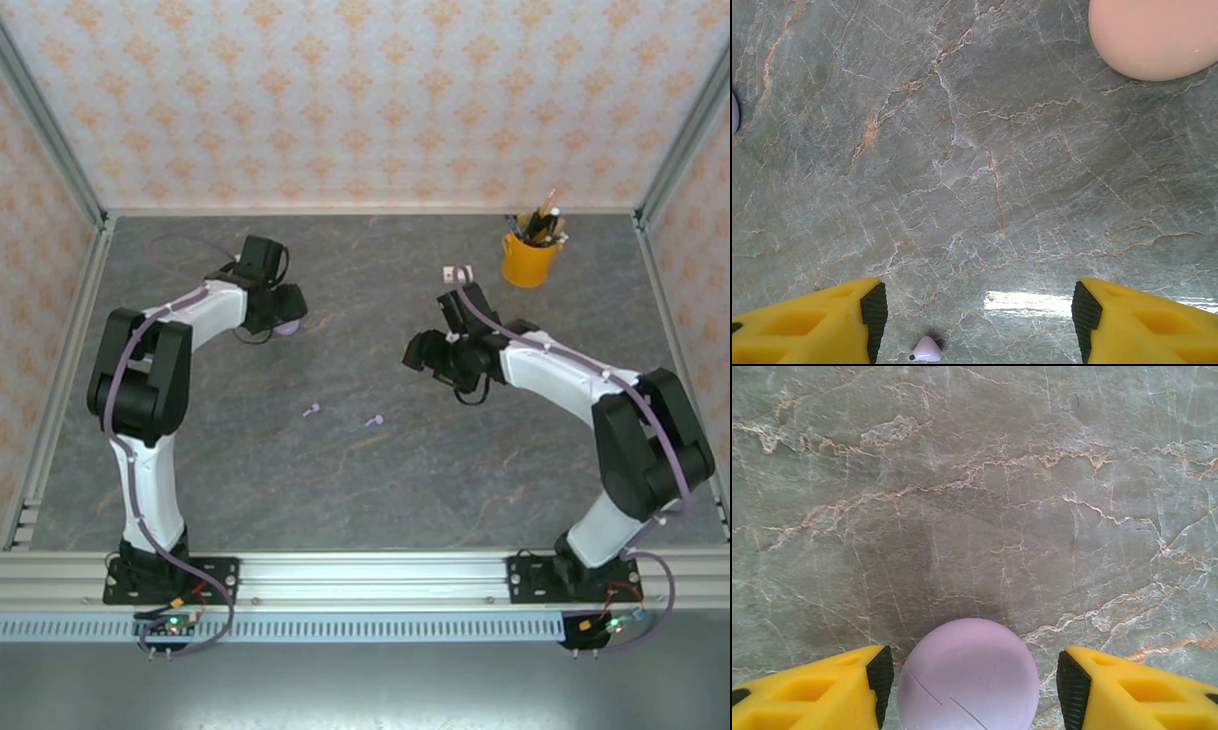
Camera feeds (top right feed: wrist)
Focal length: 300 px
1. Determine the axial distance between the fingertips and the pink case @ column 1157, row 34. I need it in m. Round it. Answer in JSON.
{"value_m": 0.04}
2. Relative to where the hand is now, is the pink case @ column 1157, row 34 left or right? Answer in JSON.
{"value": "right"}
